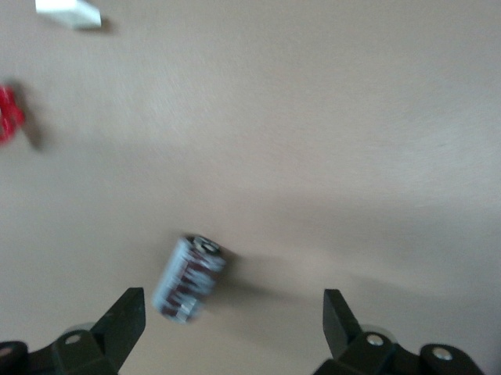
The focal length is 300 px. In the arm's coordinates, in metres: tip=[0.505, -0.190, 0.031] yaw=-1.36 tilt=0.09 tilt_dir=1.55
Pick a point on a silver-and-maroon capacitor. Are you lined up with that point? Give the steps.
Silver-and-maroon capacitor: at (189, 279)
Going straight down, the gripper lands at: (242, 279)
Error right in the image ≈ -0.028 m
Error up in the image ≈ 0.010 m
Image right, in the arm's axes = (cos(yaw), sin(yaw)) = (cos(-1.36), sin(-1.36)) = (0.209, -0.978)
Image up, in the arm's axes = (-sin(yaw), cos(yaw)) = (0.978, 0.209)
Move = error right × image right + error up × image up = -0.028 × (0.209, -0.978) + 0.010 × (0.978, 0.209) = (0.004, 0.029) m
Goal = tip + move = (0.505, -0.190) + (0.004, 0.029) = (0.509, -0.161) m
Length of the move = √(0.004² + 0.029²) = 0.029 m
Lined up (within 0.02 m)? 0.029 ≥ 0.02, so no
